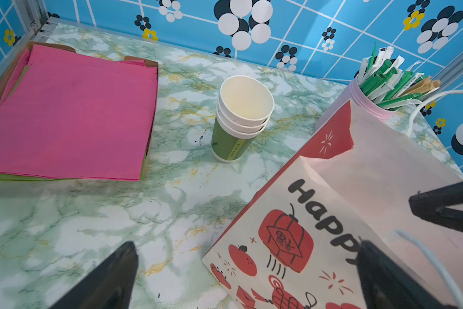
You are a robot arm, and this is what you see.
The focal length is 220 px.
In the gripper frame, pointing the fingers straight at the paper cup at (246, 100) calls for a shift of 0.8 centimeters right and 5.5 centimeters down.
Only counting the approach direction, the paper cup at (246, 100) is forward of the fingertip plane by 31.3 centimeters.
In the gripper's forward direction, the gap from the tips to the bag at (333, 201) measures 3.5 centimeters.
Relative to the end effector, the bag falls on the right.
